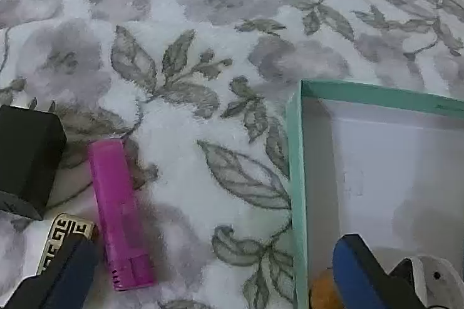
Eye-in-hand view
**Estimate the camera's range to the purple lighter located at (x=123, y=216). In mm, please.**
Its depth is about 180 millimetres.

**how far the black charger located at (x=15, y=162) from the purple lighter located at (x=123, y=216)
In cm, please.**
roughly 5.9 centimetres

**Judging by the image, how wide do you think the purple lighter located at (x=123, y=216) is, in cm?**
My estimate is 2.0 centimetres.

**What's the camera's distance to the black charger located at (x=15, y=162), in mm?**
The black charger located at (x=15, y=162) sits about 168 millimetres away.

